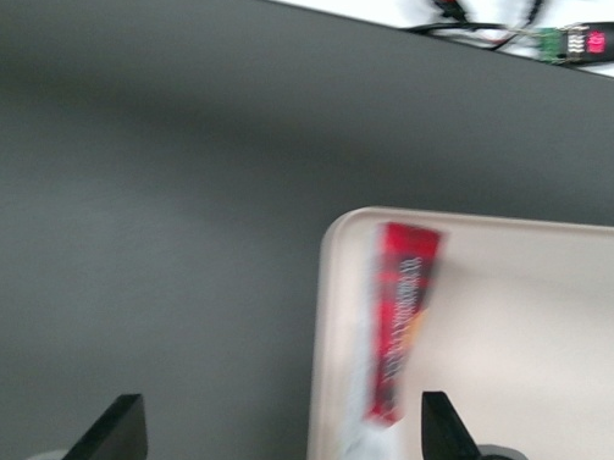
[request] Guess how far the tray seen at (556, 337) is from the lens. Give it in cm. Just the number.
[reply] 39.2
[request] Guess how far the point at (48, 275) is from the lens. Give it in cm. Just the number.
[reply] 38.6
[request] Guess how far the box seen at (399, 319) is from the lens. Give it in cm. Just the number.
[reply] 31.0
[request] Guess how far the point at (507, 243) is from the lens. Give it in cm. Just the number.
[reply] 39.9
[request] Guess how far the point at (225, 147) is from the lens. Give it in cm. Just the number.
[reply] 40.2
[request] Guess how far the point at (79, 53) is from the lens. Give it in cm. Just the number.
[reply] 40.6
[request] how far apart the tray seen at (556, 337) and the point at (438, 34)
Give it in cm. Just the number.
[reply] 28.1
[request] Give me the direct distance from the box seen at (399, 319) to the point at (48, 275). Give it in cm. Just the number.
[reply] 28.3
